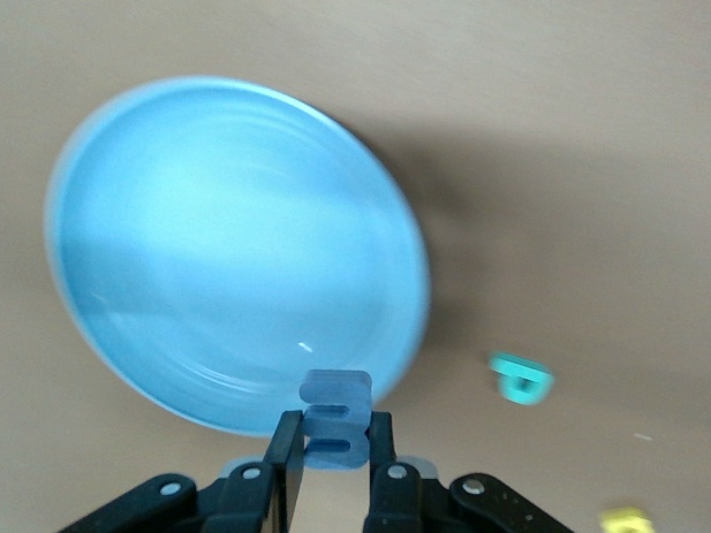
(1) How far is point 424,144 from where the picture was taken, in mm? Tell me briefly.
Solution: Roughly 216 mm from the viewpoint.
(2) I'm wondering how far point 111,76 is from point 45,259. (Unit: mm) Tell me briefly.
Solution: Roughly 122 mm.
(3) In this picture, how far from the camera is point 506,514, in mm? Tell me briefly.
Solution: The depth is 98 mm.
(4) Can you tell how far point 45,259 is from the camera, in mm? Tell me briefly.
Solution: The depth is 272 mm.
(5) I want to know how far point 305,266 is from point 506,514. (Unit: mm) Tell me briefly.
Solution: About 166 mm.
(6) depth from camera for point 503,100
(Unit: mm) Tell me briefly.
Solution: 204 mm, roughly.
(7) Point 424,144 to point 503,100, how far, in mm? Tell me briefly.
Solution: It's about 40 mm.
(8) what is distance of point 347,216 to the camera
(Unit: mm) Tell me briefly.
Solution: Point 347,216 sits about 226 mm away.
